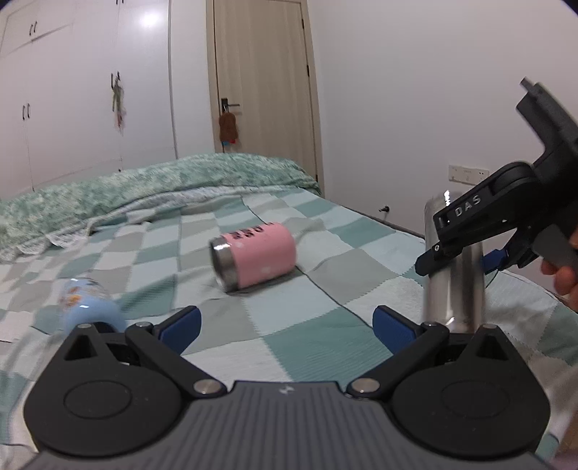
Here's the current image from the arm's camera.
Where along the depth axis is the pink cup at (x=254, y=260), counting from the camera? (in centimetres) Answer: About 35.8 cm.
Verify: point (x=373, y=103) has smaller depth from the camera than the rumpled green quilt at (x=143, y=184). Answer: No.
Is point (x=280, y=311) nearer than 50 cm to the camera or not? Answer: Yes.
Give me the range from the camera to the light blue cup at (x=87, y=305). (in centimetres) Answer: Roughly 21.5 cm.
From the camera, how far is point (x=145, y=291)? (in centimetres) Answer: Maybe 36.7 cm.
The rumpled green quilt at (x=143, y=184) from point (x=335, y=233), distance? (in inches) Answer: Straight line: 26.9 in.
